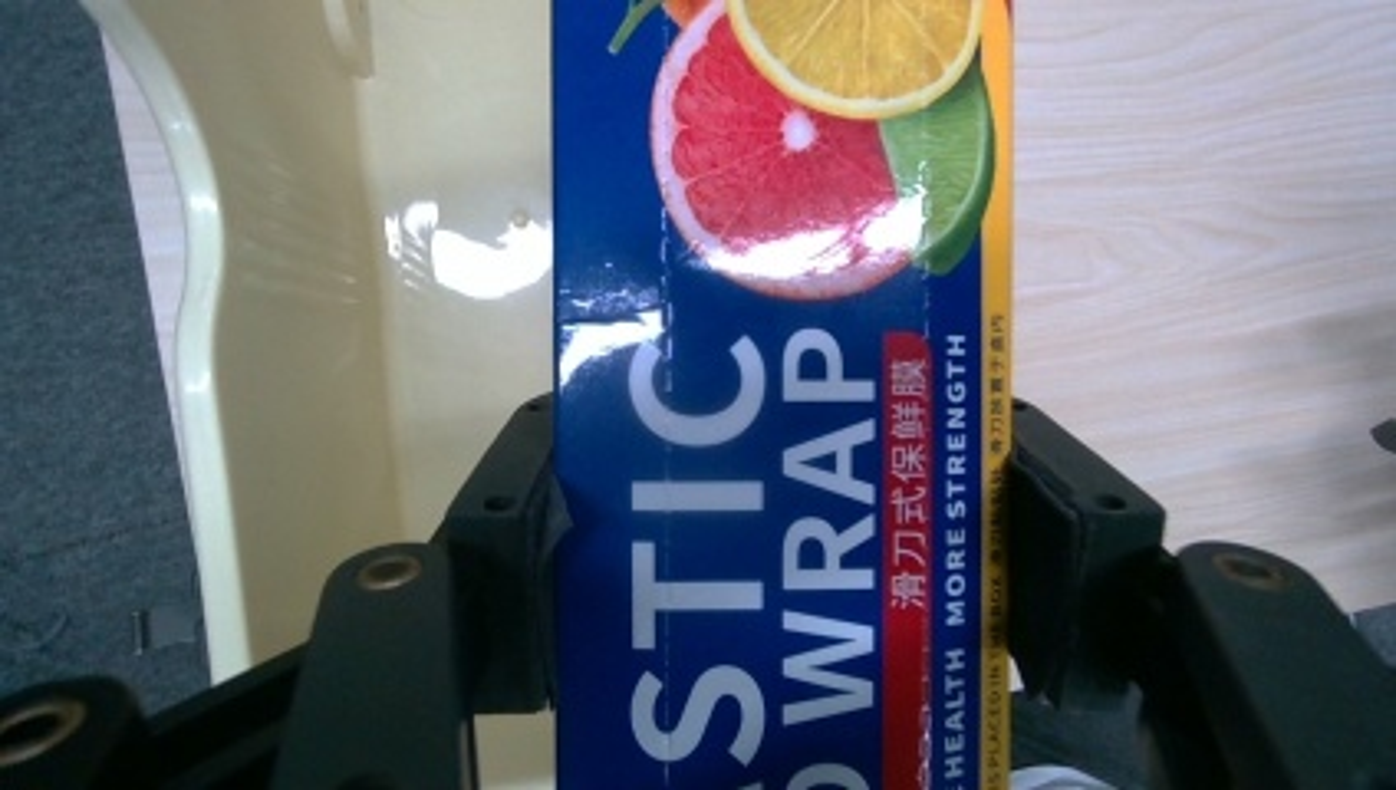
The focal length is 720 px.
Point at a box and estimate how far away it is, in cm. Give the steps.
Position in the image: (775, 432)
Opposite edges: (558, 394), (1009, 394)
Size in pixels = 1009 - 558 = 451 px
Real size: about 5.4 cm
Depth = focal length * real size / size in pixels = 720 * 5.4 / 451 = 8.6 cm
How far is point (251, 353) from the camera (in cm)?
21.6
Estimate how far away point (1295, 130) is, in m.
0.430
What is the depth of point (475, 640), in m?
0.074
